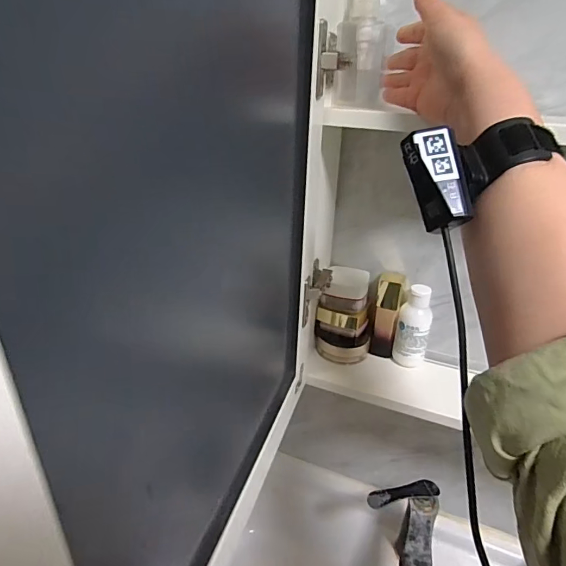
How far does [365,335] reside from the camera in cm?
60.7

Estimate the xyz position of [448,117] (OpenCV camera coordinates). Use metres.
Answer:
(0.135, -0.135, 0.343)

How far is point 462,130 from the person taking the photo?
1.046ft

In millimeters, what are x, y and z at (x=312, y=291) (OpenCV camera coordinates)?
(35, 11, 497)

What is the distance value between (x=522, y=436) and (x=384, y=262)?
14.96 inches

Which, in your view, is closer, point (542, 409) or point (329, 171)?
point (542, 409)

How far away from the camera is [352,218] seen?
58.3 centimetres

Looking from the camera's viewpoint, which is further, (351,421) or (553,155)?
(351,421)

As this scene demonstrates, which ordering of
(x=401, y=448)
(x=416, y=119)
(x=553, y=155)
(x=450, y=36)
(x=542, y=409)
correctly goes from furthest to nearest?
(x=401, y=448) > (x=416, y=119) > (x=450, y=36) > (x=553, y=155) > (x=542, y=409)

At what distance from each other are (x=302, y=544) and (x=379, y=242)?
22.38 inches

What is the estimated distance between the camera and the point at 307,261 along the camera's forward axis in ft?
1.502

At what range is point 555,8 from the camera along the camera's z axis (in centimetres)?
41.4

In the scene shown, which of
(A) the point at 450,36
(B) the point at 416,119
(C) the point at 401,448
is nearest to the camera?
(A) the point at 450,36

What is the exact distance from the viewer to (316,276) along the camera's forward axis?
0.527 metres

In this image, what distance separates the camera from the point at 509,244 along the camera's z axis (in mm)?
257

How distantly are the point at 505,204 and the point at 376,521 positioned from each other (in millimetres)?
674

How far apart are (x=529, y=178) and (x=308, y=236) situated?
21.9 cm

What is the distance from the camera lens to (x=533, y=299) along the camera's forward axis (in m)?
0.243

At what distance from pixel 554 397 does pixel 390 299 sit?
415 millimetres

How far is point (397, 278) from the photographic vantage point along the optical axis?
1.873 feet

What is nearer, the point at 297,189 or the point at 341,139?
the point at 297,189

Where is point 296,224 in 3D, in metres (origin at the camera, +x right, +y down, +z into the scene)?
(0.013, -0.059, 0.423)
